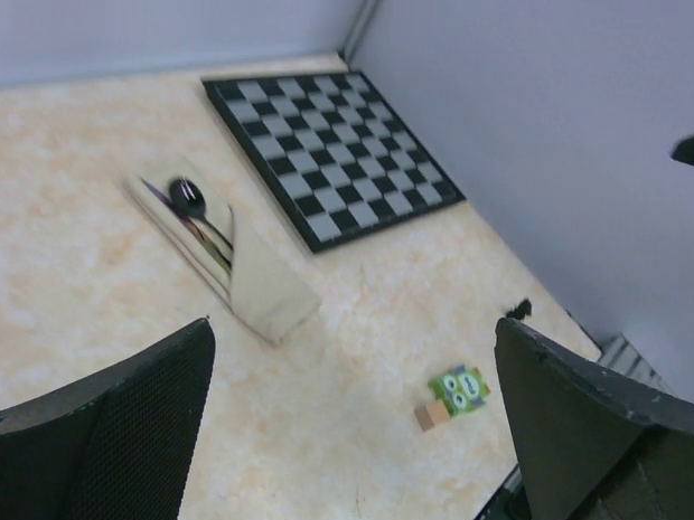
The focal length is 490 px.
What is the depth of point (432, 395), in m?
0.581
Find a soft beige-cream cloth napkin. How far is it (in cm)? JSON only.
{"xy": [272, 301], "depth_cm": 54.7}
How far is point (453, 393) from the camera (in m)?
0.571
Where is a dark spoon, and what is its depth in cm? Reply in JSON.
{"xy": [187, 196], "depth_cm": 55.9}
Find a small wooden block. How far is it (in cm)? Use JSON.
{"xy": [431, 414], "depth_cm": 53.6}
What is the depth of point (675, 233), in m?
0.688
